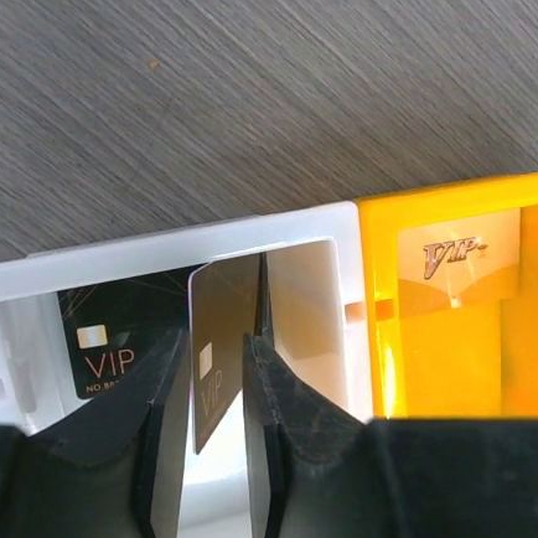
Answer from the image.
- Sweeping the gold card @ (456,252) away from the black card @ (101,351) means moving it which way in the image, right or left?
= right
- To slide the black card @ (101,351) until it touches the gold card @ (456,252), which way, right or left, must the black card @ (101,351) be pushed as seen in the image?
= right
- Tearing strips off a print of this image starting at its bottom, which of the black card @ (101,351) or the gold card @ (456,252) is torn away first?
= the black card
